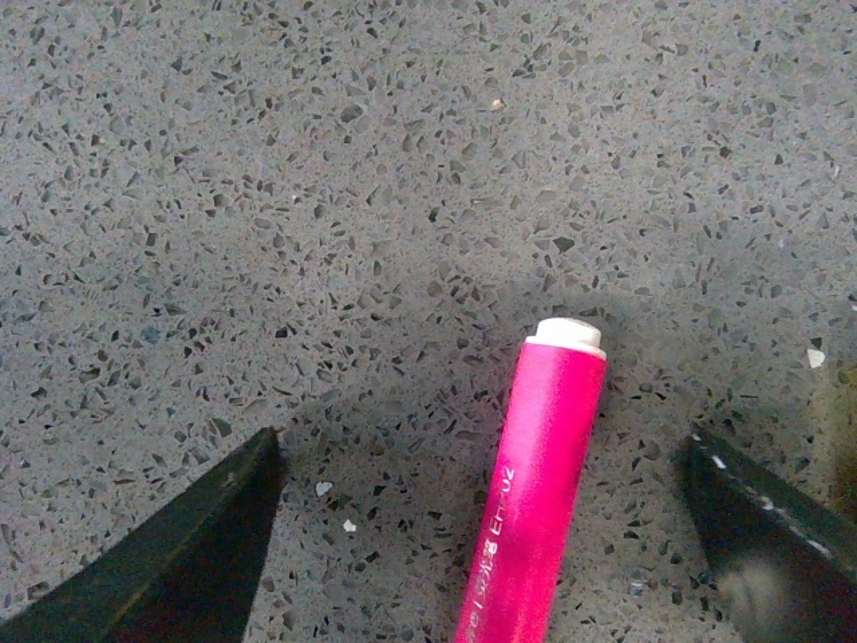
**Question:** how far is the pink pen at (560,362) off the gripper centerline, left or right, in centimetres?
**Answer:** 1.4 right

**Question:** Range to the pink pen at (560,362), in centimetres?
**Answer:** 9.0

